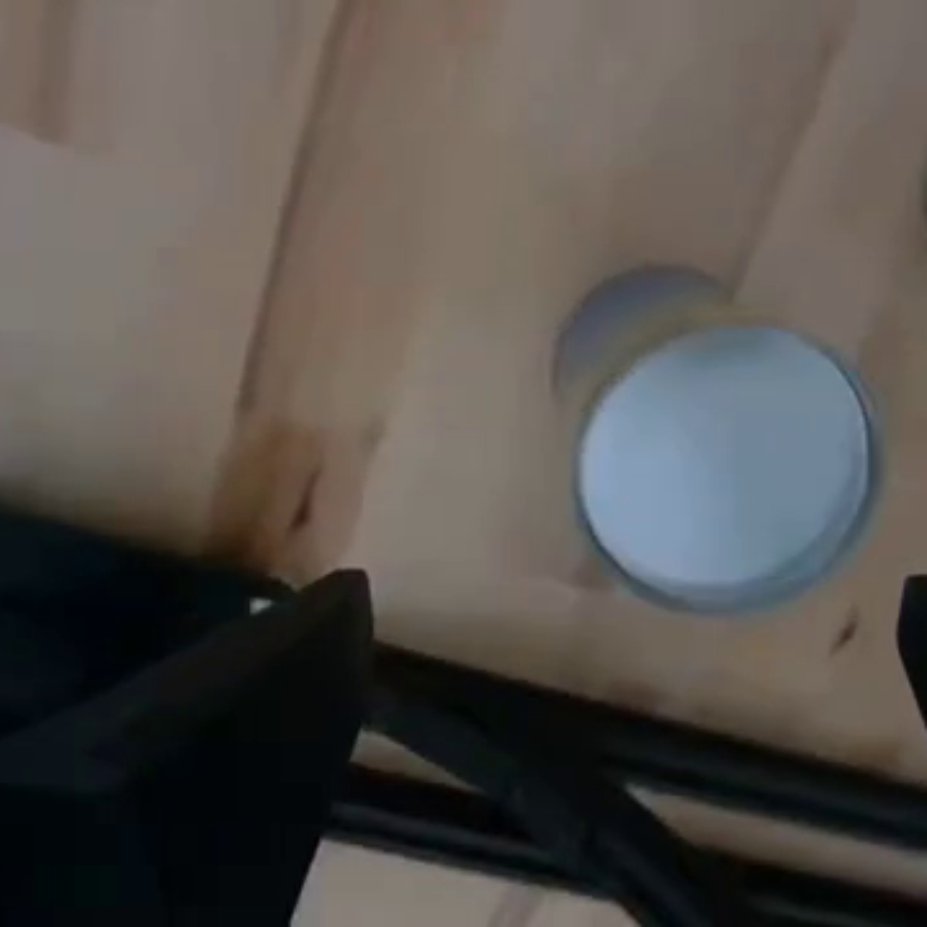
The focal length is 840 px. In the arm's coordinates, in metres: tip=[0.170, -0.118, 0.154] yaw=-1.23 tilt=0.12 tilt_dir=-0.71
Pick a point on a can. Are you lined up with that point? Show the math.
Can: pixel (714, 402)
Going straight down, the gripper lands at: (590, 470)
Offset right in the image ≈ 0.025 m
Offset up in the image ≈ 0.014 m
Image right, in the arm's axes = (cos(yaw), sin(yaw)) = (cos(-1.23), sin(-1.23)) = (0.334, -0.942)
Image up, in the arm's axes = (-sin(yaw), cos(yaw)) = (0.942, 0.334)
Move = offset right × image right + offset up × image up = 0.025 × (0.334, -0.942) + 0.014 × (0.942, 0.334) = (0.022, -0.019) m
Target = tip + move = (0.170, -0.118) + (0.022, -0.019) = (0.192, -0.137) m
Length of the move = √(0.022² + (-0.019)²) = 0.029 m
Lined up (within 0.02 m)? 0.029 ≥ 0.02, so no
